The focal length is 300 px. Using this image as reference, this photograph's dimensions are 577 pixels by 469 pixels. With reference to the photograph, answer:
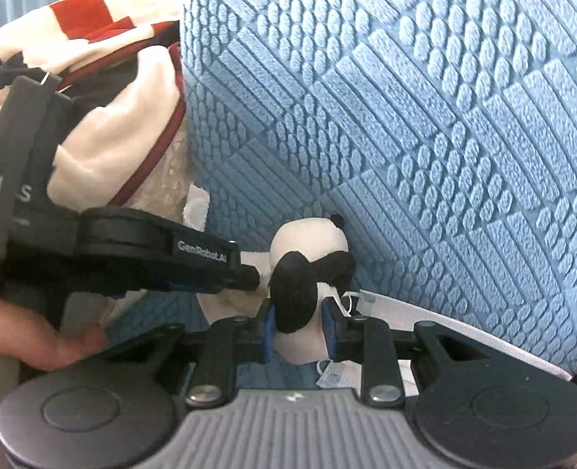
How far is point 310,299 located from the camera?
13.0cm

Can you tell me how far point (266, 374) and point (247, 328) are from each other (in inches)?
4.96

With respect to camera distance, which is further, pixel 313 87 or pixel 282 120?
pixel 282 120

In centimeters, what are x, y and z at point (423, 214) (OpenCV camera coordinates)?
(7.6, -1.1, 16.1)

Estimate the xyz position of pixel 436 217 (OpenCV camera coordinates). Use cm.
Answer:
(8.3, -1.0, 15.8)

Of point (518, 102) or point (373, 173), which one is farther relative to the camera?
point (373, 173)

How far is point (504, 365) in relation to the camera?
0.057 m

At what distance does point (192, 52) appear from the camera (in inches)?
7.43

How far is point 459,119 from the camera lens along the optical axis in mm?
123

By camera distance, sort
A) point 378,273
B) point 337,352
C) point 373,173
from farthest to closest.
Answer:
1. point 378,273
2. point 373,173
3. point 337,352

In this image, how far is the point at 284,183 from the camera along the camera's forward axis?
21.3 centimetres

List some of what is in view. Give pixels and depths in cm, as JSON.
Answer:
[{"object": "blue textured cushion", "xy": [436, 142], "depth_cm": 13.6}, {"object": "small black-and-white plush panda", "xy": [304, 278], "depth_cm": 13.0}]

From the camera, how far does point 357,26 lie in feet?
0.414

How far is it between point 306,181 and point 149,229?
0.377 feet

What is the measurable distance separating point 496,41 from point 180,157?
0.236 m

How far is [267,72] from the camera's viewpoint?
172 mm

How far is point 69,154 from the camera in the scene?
0.176 meters

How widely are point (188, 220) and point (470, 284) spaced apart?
221 millimetres
